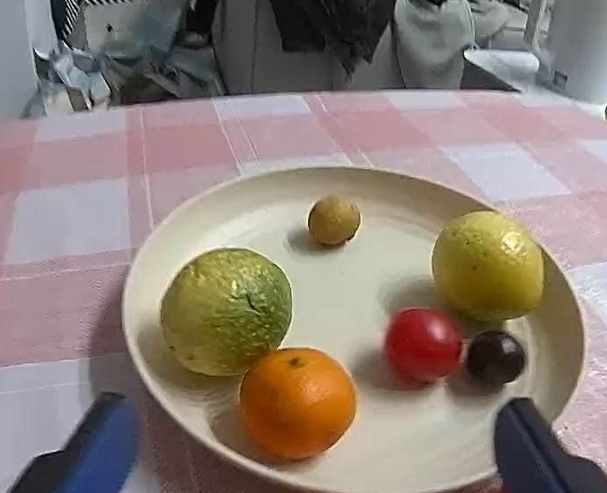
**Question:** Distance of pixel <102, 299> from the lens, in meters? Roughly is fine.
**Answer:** Around 0.24 meters.

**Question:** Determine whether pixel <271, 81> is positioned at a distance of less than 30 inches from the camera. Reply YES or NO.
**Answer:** NO.

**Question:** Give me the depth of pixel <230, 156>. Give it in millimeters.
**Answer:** The camera is 360 millimeters from pixel <230, 156>.

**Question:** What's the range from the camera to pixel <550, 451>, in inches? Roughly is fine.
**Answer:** 3 inches.

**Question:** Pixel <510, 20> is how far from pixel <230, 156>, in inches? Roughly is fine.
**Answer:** Best guess: 47 inches.

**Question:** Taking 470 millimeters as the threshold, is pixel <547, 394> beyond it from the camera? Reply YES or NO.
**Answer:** NO.

